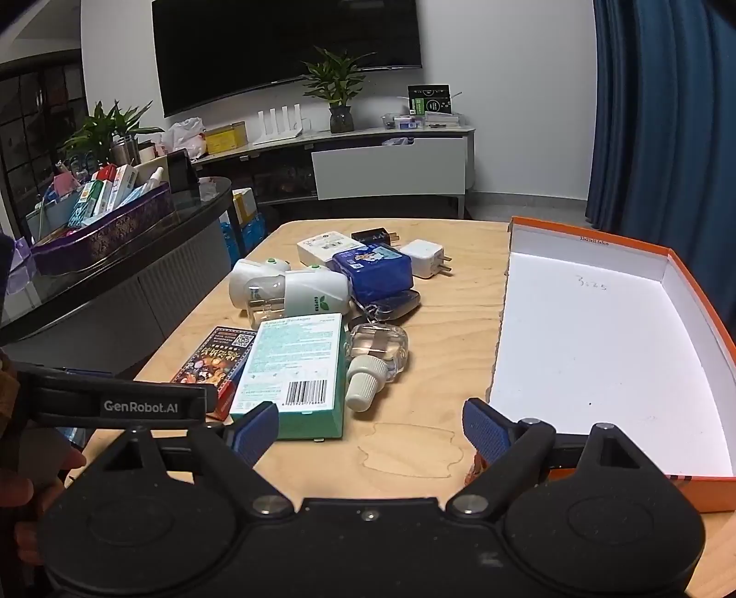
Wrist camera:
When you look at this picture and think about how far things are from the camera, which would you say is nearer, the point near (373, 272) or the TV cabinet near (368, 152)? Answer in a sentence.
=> The point near (373, 272) is nearer the lens.
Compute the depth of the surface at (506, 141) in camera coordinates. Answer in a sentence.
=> The surface at (506, 141) sits about 144.5 centimeters away.
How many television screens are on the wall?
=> Just one.
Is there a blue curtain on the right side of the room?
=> Yes, a dark blue curtain hangs on the right.
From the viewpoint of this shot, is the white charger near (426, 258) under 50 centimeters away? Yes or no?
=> yes
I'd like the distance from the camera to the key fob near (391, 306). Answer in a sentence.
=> It's about 29.5 centimeters away.
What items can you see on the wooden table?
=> There is a teal and white box, a dark illustrated box, a blue packet, white plug-in devices, a small bottle with a ridged cap, a dark key fob and a large shallow box lid.
